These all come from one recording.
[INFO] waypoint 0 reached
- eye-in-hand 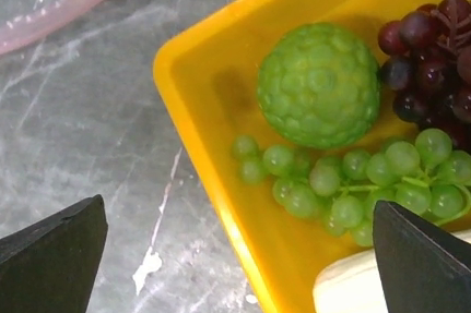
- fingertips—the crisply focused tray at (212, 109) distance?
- 17.0cm from the fingertips.
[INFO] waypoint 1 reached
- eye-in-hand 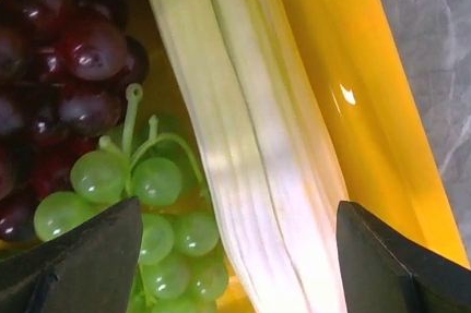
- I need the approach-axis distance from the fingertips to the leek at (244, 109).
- 3.6cm or so.
